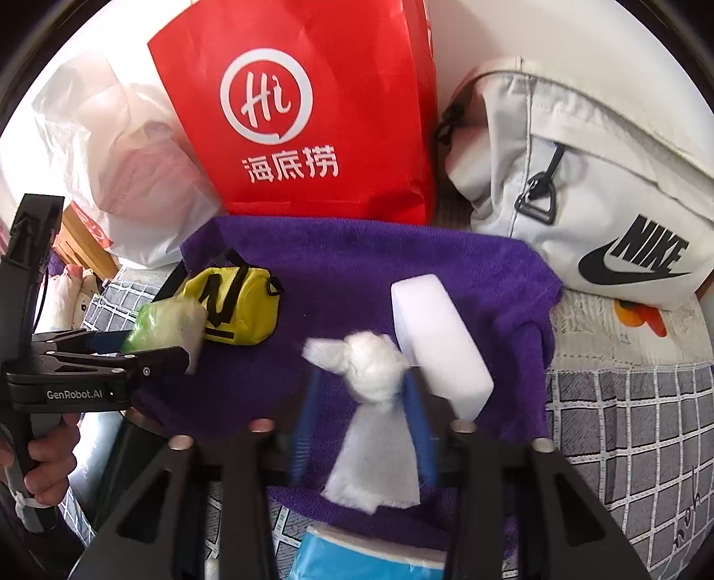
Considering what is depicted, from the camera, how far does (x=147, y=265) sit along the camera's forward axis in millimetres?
276

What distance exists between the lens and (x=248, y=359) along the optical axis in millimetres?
200

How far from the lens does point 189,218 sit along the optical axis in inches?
10.56

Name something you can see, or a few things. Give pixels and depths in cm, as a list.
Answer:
- grey Nike bag [580, 188]: 13.5 cm
- white rag [372, 401]: 11.0 cm
- white sponge block [437, 338]: 13.4 cm
- red paper bag [312, 111]: 16.0 cm

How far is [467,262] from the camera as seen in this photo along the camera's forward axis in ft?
0.662

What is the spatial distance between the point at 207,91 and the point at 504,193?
258mm

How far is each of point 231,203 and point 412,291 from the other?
9.12 inches

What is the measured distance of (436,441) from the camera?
0.067m

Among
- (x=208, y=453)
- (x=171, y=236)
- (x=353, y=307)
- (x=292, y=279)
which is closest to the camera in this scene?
(x=208, y=453)

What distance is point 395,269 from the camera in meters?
0.225

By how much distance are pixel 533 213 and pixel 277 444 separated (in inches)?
8.21

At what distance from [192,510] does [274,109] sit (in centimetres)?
23.2

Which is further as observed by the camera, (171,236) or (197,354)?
(171,236)

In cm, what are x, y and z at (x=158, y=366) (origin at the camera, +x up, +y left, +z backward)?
(-3.8, 12.4, -13.0)

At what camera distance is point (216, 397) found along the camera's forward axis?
0.600 ft

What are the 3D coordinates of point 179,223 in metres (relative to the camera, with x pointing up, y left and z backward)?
(0.094, 0.216, -0.261)

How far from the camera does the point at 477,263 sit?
199 mm
